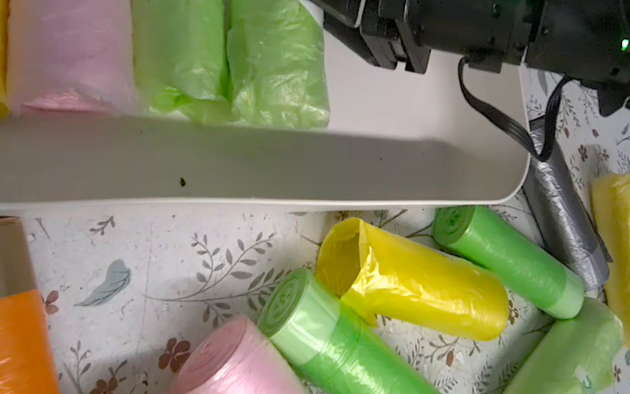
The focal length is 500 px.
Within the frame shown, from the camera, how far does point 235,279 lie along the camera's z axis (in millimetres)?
301

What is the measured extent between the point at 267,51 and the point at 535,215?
0.301 m

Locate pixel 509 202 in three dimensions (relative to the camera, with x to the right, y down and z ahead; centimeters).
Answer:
(17.6, 0.4, 44.0)

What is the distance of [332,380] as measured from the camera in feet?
0.936

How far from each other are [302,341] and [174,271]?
7.8 cm

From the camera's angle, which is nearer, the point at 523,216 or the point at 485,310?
the point at 485,310

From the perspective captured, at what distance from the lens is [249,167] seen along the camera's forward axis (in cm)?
30.7

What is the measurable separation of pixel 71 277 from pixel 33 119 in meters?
0.074

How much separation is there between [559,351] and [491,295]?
3.81 inches

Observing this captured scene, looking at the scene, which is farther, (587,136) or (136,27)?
(587,136)

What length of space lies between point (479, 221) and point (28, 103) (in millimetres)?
283

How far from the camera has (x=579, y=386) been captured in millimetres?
375

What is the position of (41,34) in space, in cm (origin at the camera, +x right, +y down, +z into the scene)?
(-11.6, -6.6, 21.9)

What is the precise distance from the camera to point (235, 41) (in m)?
0.268

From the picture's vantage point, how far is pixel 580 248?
42.7 centimetres

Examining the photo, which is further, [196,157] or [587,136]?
[587,136]

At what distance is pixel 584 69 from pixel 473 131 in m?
0.165

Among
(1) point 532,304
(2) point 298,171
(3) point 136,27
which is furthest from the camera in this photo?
(1) point 532,304

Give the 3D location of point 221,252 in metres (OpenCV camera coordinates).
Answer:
(-0.053, 0.029, 0.299)

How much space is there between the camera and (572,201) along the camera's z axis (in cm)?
42.5

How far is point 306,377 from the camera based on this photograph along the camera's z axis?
291 mm

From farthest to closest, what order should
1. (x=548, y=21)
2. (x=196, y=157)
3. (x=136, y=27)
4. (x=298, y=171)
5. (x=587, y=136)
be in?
(x=587, y=136), (x=298, y=171), (x=196, y=157), (x=136, y=27), (x=548, y=21)

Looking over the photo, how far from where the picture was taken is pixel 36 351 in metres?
0.218
